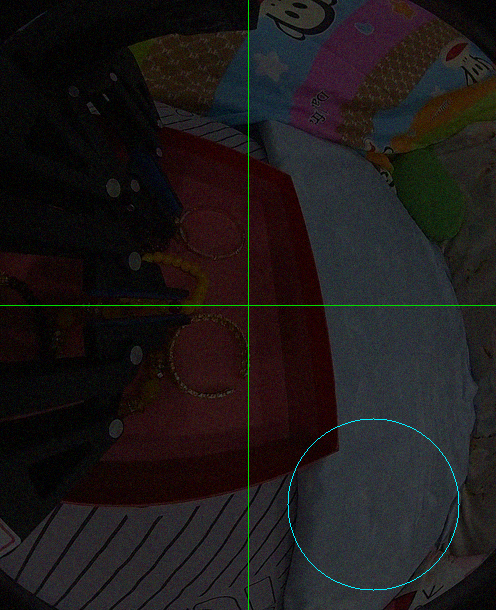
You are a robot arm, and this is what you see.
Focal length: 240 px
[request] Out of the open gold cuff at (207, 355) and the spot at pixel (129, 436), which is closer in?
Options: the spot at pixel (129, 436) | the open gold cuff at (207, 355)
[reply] the spot at pixel (129, 436)
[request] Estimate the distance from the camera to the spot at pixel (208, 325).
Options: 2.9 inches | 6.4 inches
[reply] 6.4 inches
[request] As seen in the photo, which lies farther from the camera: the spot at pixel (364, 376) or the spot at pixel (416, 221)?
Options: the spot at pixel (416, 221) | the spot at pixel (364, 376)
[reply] the spot at pixel (416, 221)
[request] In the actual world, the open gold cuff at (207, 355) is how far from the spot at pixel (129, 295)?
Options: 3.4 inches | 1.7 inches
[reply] 3.4 inches
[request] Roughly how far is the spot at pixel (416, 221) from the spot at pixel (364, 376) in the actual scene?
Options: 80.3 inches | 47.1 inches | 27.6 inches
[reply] 27.6 inches
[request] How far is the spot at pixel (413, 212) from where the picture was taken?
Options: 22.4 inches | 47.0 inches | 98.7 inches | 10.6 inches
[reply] 22.4 inches
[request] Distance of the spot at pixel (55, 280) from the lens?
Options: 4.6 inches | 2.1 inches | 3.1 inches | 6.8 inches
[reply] 4.6 inches
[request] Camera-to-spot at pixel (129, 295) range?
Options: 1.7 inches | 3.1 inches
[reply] 3.1 inches
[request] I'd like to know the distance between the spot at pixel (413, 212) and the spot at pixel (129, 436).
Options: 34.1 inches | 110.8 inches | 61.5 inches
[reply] 34.1 inches
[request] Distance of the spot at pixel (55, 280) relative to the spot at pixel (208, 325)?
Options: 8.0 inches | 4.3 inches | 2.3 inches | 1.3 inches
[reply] 4.3 inches
